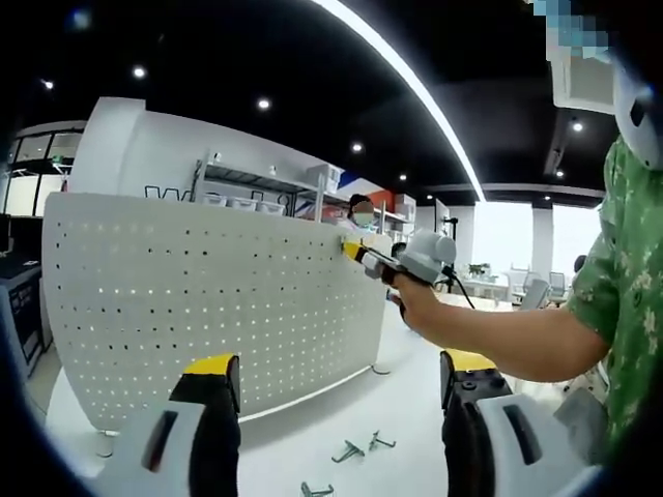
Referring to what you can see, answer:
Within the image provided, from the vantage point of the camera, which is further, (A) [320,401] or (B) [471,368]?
(A) [320,401]

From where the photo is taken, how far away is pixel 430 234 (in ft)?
0.991

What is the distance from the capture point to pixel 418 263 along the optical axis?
305mm

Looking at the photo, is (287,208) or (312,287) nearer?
(312,287)

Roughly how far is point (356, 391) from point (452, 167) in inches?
179.30

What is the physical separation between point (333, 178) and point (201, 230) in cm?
297.8

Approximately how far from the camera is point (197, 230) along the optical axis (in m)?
0.240

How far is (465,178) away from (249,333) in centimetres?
526.8

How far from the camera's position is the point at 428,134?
9.173 feet

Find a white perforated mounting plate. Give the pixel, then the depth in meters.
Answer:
(207, 300), 0.256 meters

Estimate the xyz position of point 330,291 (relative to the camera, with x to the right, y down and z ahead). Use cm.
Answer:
(-1.1, 7.3, 42.2)

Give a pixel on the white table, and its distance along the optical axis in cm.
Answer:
(404, 414), 34.8 cm

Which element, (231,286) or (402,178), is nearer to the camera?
(231,286)

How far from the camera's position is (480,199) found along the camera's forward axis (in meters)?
4.577

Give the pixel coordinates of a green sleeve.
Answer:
(594, 293)

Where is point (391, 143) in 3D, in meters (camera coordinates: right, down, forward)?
(0.906, -1.840, 3.250)

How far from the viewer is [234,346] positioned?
11.25 inches

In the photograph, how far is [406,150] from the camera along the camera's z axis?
344.4cm

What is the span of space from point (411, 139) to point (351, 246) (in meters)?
3.430

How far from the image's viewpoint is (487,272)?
3.176 m
